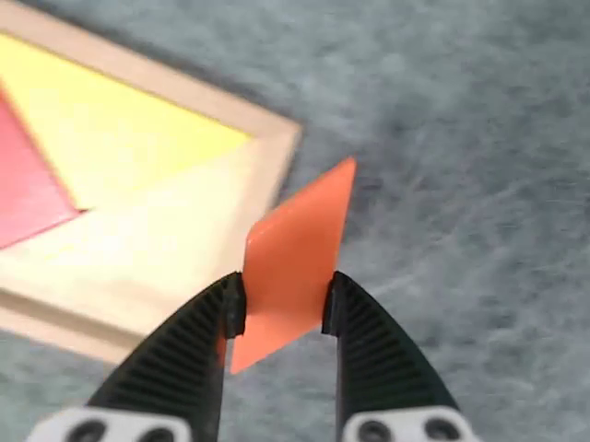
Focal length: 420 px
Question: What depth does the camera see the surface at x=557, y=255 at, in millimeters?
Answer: About 180 millimeters

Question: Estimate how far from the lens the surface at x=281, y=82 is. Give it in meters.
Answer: About 0.155 meters

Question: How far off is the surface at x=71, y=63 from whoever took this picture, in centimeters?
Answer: About 14.2 centimeters

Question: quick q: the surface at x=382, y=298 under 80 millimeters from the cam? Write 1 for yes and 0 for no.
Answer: 0

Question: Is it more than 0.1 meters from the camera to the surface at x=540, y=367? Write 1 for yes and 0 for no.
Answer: 1

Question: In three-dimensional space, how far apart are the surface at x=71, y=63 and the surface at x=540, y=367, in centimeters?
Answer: About 23.6 centimeters

